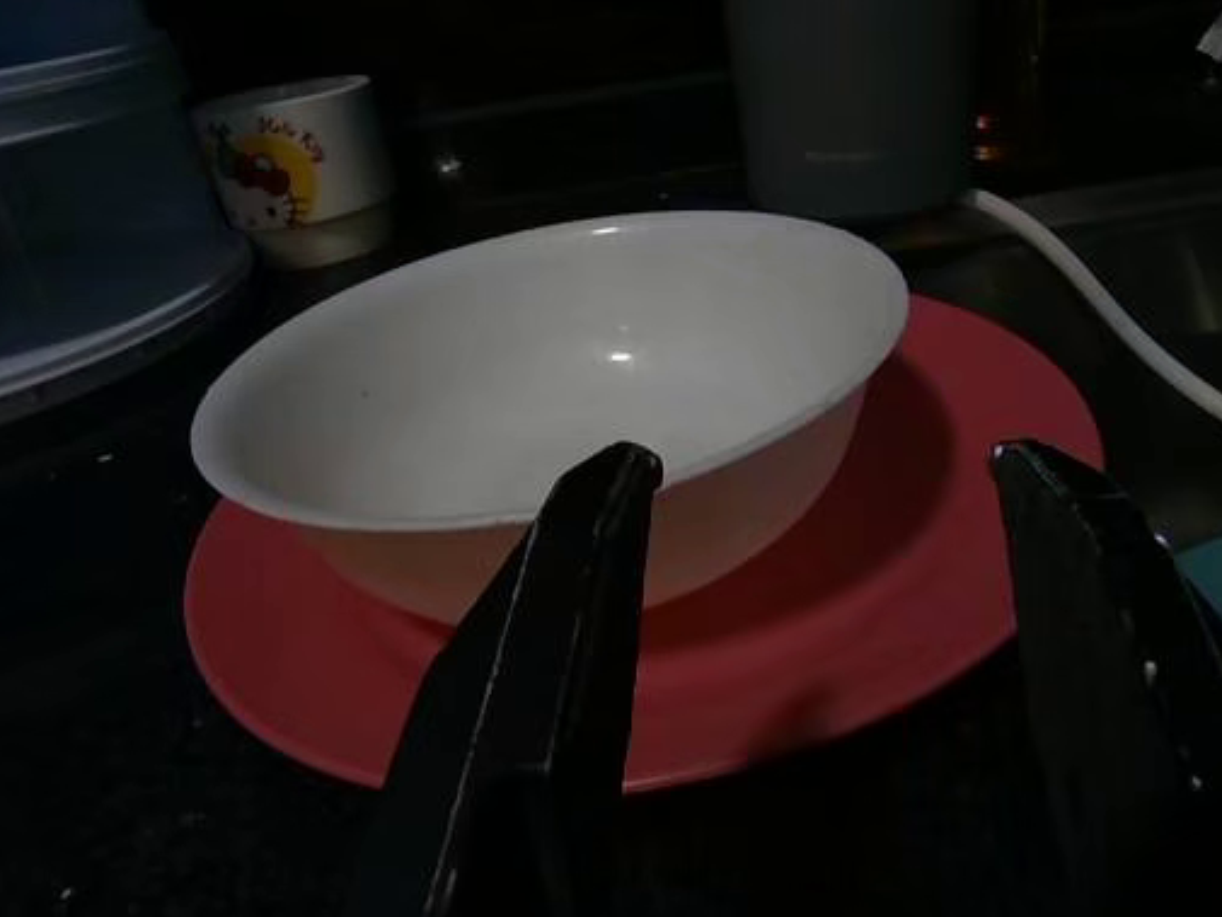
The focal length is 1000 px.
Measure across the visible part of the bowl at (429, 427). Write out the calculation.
Actual size: about 13.2 cm
Edge pixels: (192, 448), (862, 390)
Size in the image = sqrt((862 - 192)^2 + (448 - 390)^2) = 673 px
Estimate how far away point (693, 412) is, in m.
0.27
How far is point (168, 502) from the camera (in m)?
0.30
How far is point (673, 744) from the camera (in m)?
0.16
